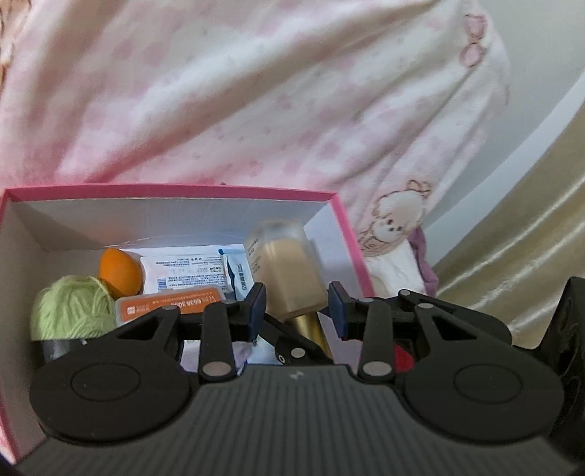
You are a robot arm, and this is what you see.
- Work out how far the foundation bottle located at (289, 275) is from the camera's viewpoint.
1. 15.8 centimetres 2. 23.8 centimetres
- 1. 15.8 centimetres
- Work out how far the green yarn ball located at (73, 311) is from the camera's viewpoint.
1. 13.0 centimetres 2. 6.3 centimetres
- 1. 13.0 centimetres
- Work out how far the orange-lidded case located at (181, 297) is from the camera's viewpoint.
1. 19.1 centimetres 2. 11.2 centimetres 3. 32.6 centimetres 4. 6.6 centimetres
- 1. 19.1 centimetres
- Work out how far the gold cap located at (310, 330) is from the camera's viewpoint.
1. 14.9 centimetres 2. 7.2 centimetres
- 1. 14.9 centimetres
